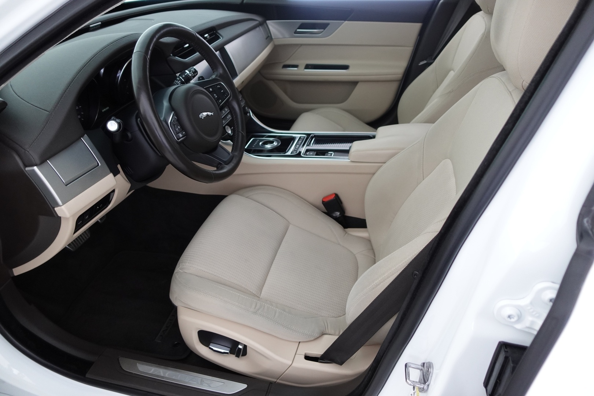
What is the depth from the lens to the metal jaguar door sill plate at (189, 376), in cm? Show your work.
Edge pixels: (119, 363), (241, 390)
Real size across the line of sight ≈ 28.9 cm
Size in the image = √((241 − 119)² + (390 − 363)²) = 125 px
Focal length ≈ 400 px
Distance = focal length × real size / size in the image = 400 × 28.9 / 125 = 92.5 cm
